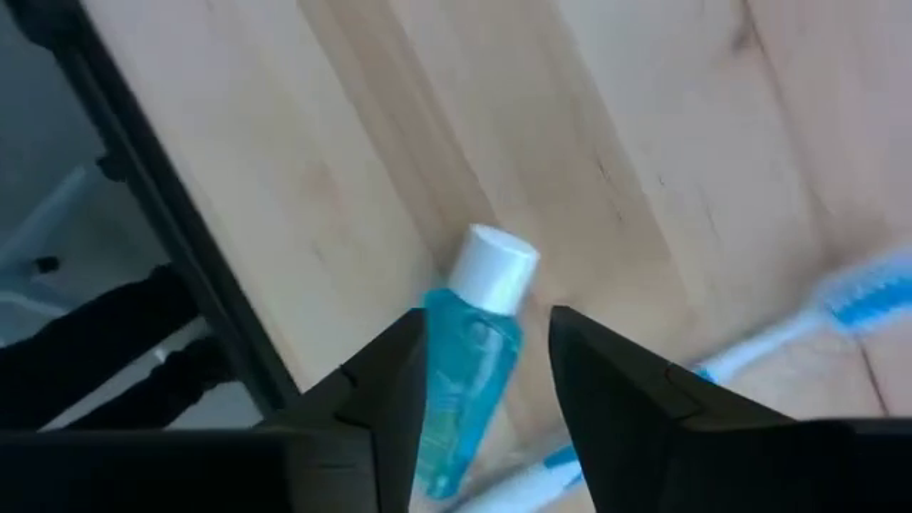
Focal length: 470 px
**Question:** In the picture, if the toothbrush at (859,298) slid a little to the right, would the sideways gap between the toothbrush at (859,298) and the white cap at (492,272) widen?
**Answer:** yes

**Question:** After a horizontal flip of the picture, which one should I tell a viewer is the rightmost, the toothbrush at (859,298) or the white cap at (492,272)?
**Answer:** the white cap

